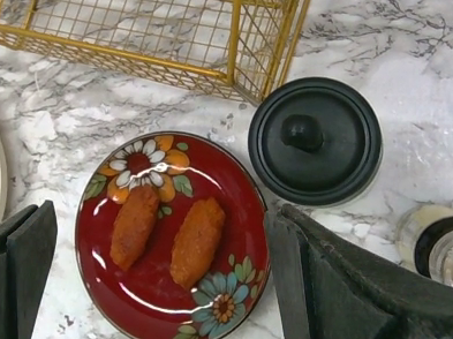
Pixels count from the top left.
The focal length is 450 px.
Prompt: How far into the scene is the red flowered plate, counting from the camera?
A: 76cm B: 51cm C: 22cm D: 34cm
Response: D: 34cm

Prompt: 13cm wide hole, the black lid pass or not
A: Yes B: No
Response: A: Yes

